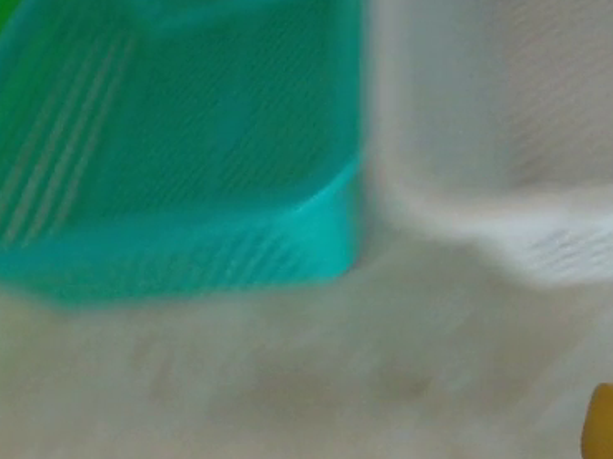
Compute the depth of the teal basket @ (151,138) in camera coordinates.
Approximately 477 millimeters.
In order to align with the white basket @ (585,106), should the arm translate left or right?
It's right for the white basket @ (585,106).
Compared with the jaws, is the teal basket @ (151,138) on the left or the right?
Looks like left.
How much approach distance remains between the fingertips and the white basket @ (585,106)?
Looks like 247 millimeters.
